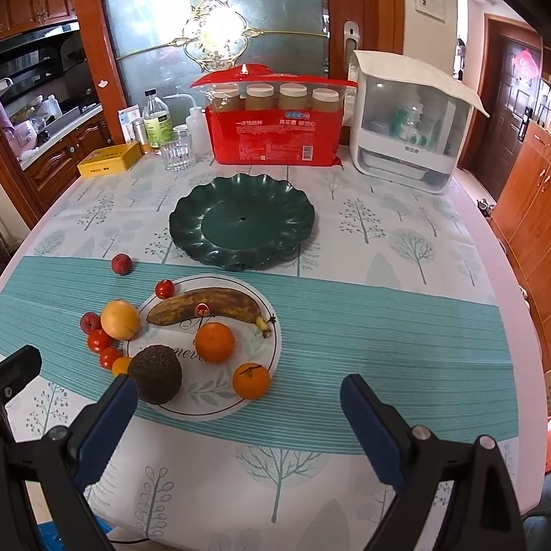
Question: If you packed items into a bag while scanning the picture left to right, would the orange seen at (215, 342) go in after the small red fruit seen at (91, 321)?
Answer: Yes

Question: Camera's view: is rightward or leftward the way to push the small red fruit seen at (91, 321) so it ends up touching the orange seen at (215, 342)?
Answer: Rightward

